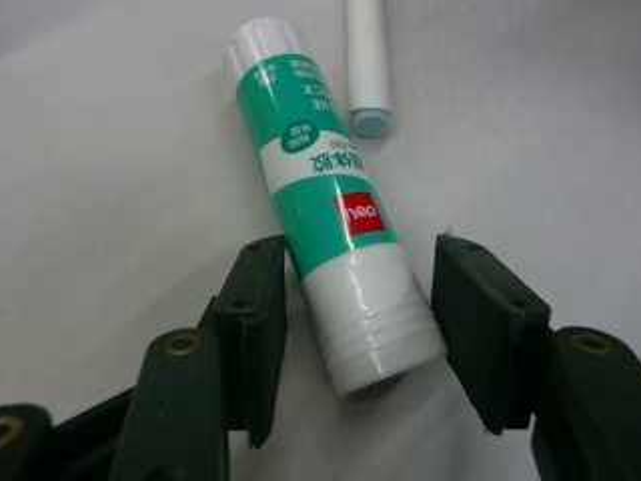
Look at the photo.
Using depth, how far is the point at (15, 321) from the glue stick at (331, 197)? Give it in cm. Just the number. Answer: 8.3
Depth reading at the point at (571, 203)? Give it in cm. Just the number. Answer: 13.1
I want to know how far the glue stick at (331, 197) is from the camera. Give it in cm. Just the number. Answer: 9.9
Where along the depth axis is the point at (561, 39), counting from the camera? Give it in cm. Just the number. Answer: 15.9
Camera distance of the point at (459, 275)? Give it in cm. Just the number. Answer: 8.1
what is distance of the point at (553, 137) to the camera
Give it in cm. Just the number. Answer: 14.1
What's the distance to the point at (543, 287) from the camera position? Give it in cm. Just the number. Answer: 11.9
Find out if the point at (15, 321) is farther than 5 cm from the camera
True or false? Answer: True
